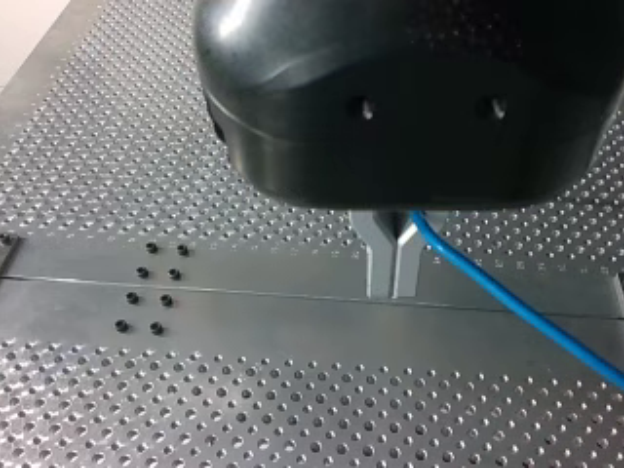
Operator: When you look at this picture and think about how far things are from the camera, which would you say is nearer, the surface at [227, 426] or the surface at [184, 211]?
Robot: The surface at [227, 426] sits closer.
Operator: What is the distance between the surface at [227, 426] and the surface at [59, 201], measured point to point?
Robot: They're about 316mm apart.
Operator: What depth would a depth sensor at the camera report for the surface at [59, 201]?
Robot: The depth is 632mm.
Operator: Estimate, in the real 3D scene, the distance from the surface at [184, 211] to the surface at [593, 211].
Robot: 426mm
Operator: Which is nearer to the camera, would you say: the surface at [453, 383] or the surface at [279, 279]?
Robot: Going with the surface at [453, 383].
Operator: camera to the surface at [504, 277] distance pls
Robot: About 550mm.
